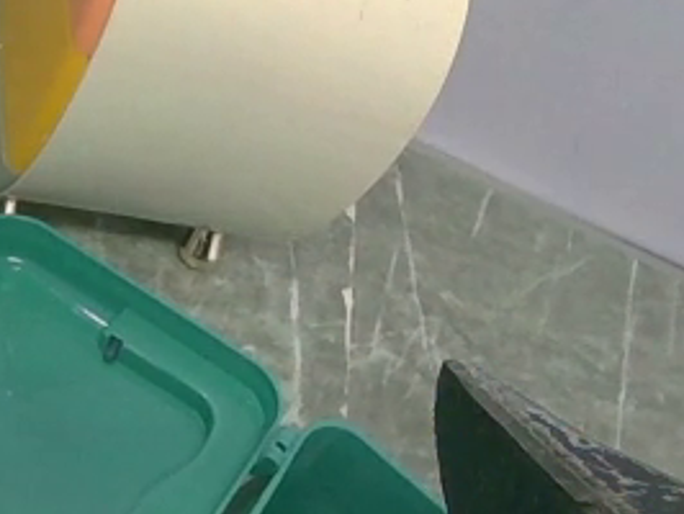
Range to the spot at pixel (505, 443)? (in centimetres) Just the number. 11.8
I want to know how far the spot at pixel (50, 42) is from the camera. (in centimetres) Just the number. 40.9
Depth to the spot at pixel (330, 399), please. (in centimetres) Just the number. 59.7
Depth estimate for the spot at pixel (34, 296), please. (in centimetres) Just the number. 43.1
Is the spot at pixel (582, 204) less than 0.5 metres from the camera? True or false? False
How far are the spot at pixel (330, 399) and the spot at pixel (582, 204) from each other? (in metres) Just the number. 0.360
